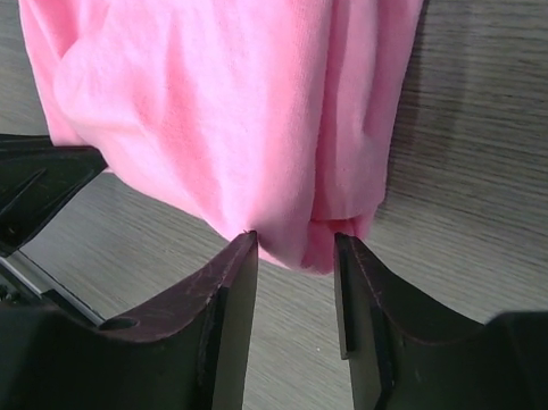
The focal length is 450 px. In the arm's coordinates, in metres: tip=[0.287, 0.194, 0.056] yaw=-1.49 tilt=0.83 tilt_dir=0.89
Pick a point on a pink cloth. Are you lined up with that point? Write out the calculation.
Pink cloth: pixel (227, 56)
Spot straight below the gripper: (295, 245)
Offset right in the picture: about -0.023 m
Offset up in the picture: about 0.060 m
Picture right, in the arm's axes = (cos(yaw), sin(yaw)) = (cos(-1.49), sin(-1.49)) = (0.081, -0.997)
Picture up, in the arm's axes = (-sin(yaw), cos(yaw)) = (0.997, 0.081)
Move = offset right * picture right + offset up * picture up = -0.023 * (0.081, -0.997) + 0.060 * (0.997, 0.081) = (0.058, 0.028) m
Goal = tip + move = (0.287, 0.194) + (0.058, 0.028) = (0.345, 0.222) m
Distance to move = sqrt(0.058^2 + 0.028^2) = 0.064 m
Lined up (within 0.02 m)? 0.064 >= 0.02, so no
